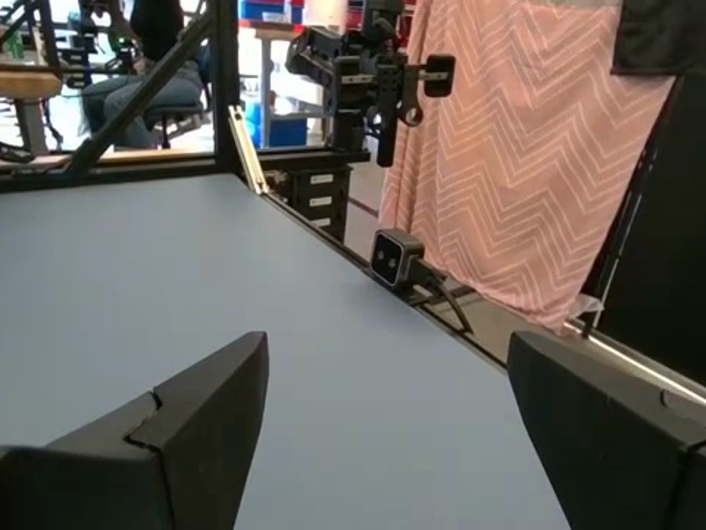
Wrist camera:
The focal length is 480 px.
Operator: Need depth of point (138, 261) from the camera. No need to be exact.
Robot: 44 centimetres
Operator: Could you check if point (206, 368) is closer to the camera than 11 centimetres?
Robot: Yes
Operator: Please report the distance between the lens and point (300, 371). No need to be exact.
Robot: 33 centimetres
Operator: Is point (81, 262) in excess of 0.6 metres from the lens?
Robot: No
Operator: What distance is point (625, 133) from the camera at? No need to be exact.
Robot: 180 centimetres
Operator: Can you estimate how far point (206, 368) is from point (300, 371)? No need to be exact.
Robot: 26 centimetres
